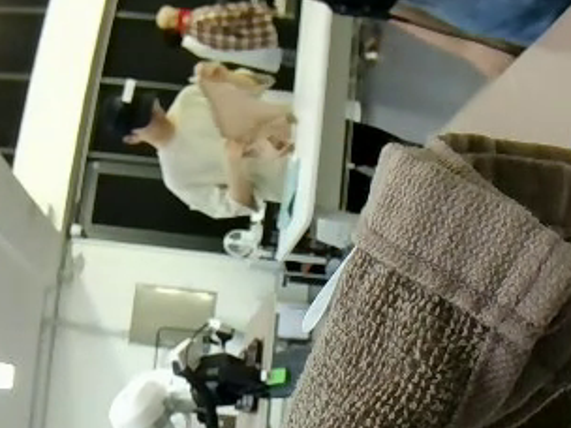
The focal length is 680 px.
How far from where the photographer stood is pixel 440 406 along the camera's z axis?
0.347 ft

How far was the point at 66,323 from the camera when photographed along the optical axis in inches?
221.86

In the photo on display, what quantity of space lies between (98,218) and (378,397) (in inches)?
234.13

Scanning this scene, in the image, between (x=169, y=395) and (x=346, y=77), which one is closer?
(x=169, y=395)

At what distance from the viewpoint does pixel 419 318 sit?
108 millimetres

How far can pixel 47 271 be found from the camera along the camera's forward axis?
539.2 centimetres

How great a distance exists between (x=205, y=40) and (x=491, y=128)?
4.27 meters

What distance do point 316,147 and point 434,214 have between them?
185.2 cm

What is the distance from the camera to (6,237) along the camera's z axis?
14.326 feet

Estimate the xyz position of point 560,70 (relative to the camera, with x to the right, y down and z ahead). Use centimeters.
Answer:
(22.8, -12.6, 54.0)

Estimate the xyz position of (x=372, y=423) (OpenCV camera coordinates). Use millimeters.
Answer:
(14, 34, 107)

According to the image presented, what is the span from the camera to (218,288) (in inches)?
230.15

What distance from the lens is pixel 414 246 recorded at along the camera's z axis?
0.11m

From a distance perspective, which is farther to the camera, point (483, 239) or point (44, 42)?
point (44, 42)

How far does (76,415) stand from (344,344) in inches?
230.98

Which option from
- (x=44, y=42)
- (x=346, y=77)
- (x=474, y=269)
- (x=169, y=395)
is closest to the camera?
(x=474, y=269)

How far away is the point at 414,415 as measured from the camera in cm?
10.6
